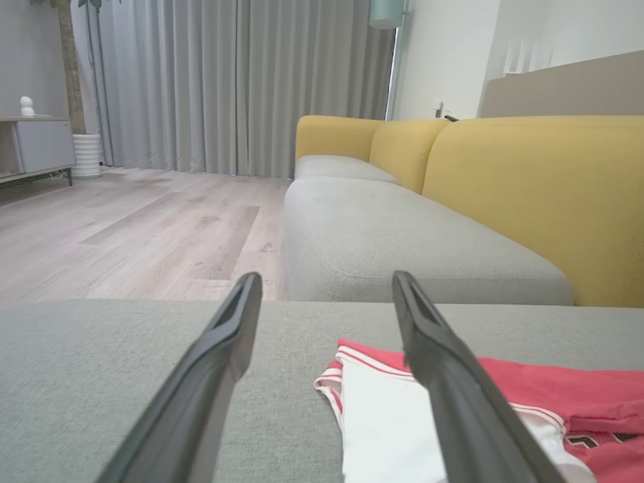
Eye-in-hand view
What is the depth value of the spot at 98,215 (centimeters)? 185.1 cm
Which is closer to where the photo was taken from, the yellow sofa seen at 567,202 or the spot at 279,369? the spot at 279,369
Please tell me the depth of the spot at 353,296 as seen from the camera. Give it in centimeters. 56.9 cm
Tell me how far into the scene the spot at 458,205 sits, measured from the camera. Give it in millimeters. 1258 mm
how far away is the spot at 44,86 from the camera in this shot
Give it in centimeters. 253.9 cm
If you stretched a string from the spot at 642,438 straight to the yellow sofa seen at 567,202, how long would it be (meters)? 0.693 m
